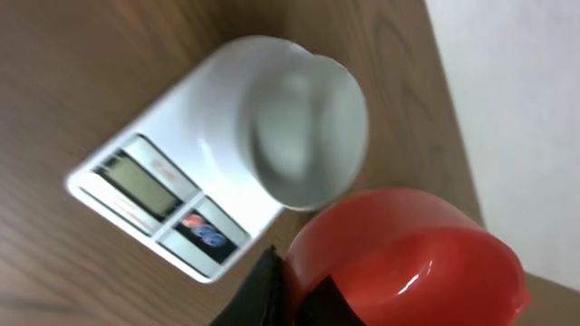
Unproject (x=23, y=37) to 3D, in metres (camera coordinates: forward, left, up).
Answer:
(0.180, 0.166, 0.078)

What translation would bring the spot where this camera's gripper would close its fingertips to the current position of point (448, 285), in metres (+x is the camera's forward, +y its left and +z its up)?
(0.003, -0.053, -0.007)

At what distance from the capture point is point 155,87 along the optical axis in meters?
0.23

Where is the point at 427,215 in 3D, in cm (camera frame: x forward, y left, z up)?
(7.6, -3.5, -1.3)

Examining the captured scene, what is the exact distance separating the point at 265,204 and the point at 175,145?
102 mm

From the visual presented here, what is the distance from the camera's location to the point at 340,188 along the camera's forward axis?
0.25 meters

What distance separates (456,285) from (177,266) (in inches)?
8.97

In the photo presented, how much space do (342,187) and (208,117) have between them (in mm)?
124

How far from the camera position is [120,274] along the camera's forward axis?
0.24m

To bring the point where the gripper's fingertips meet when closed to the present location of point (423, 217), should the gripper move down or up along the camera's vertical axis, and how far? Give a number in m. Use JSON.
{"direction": "up", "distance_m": 0.020}

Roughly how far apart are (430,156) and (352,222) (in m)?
0.48

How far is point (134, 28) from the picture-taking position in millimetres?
214

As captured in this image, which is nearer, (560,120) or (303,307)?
(303,307)

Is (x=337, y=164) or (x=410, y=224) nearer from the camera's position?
(x=410, y=224)

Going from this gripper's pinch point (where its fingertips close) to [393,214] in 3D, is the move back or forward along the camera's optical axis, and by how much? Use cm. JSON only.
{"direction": "back", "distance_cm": 1.9}

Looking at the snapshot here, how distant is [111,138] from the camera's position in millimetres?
218

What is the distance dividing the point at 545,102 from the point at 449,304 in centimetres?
46.4

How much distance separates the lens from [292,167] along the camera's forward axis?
0.27m

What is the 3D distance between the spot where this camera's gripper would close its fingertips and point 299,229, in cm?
26.0

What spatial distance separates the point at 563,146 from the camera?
0.45m

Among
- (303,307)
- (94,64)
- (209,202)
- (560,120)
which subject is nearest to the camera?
(303,307)

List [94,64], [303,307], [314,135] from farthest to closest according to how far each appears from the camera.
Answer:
[314,135], [94,64], [303,307]

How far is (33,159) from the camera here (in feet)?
0.64

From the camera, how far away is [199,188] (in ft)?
0.80

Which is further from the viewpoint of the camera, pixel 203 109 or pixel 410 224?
pixel 203 109

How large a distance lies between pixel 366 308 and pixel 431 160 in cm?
46.6

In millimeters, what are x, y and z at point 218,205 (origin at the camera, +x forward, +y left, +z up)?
(259, 65, -37)
